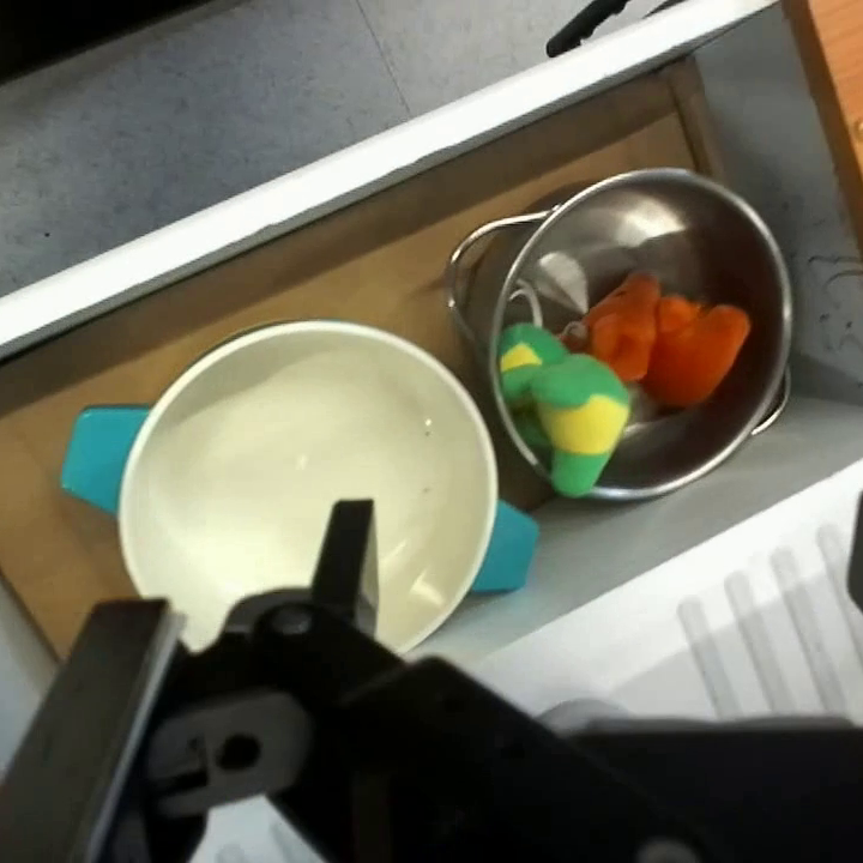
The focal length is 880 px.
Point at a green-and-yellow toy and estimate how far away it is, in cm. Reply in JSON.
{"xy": [585, 414], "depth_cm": 30.2}
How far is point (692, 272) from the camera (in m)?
0.350
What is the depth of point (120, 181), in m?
0.759
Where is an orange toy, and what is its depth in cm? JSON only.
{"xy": [695, 354], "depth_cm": 34.0}
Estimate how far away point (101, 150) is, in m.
0.752
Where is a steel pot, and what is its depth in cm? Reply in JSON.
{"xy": [656, 209], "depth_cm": 32.6}
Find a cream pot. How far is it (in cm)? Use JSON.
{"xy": [282, 466], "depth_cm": 34.5}
